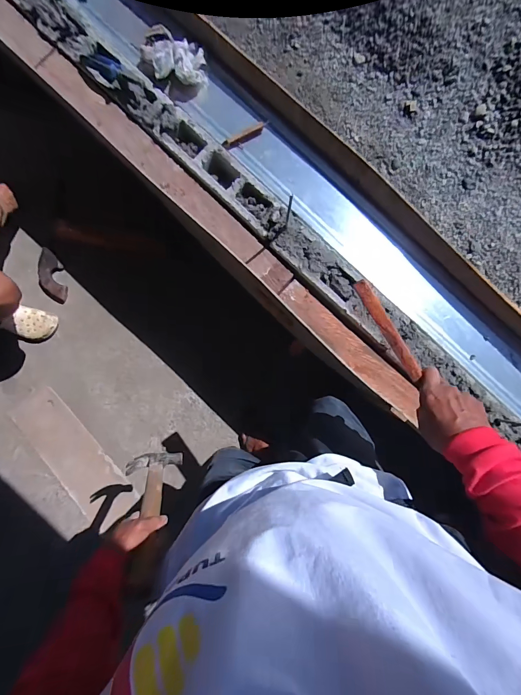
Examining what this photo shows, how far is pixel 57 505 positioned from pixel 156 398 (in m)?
0.513

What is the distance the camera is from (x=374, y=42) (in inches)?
40.80

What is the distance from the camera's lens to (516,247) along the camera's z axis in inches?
43.99

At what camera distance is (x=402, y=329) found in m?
0.826

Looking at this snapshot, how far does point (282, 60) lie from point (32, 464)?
158.8cm

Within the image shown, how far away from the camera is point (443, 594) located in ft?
0.717

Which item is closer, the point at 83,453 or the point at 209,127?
the point at 209,127

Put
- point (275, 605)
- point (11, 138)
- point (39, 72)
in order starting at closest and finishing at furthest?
point (275, 605), point (39, 72), point (11, 138)

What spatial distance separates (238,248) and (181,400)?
2.045ft

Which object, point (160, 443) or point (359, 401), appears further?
point (160, 443)

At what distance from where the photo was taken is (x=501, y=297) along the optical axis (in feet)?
2.606

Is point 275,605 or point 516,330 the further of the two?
point 516,330

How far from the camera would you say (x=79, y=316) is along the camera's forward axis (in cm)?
119.3

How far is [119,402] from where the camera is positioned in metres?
1.201

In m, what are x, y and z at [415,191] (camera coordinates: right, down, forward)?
(0.516, -0.521, 1.118)

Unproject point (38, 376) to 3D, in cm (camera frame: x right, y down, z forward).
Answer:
(-77.5, 10.2, 116.8)

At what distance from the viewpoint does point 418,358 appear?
32.78 inches

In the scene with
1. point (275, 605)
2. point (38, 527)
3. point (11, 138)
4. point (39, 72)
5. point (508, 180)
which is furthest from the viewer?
point (38, 527)

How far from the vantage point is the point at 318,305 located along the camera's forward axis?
33.44 inches

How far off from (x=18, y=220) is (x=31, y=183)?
150mm

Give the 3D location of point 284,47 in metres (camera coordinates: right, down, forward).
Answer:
(0.076, -0.940, 1.052)

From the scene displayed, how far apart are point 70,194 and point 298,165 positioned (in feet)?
2.407

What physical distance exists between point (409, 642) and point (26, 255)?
4.673 feet
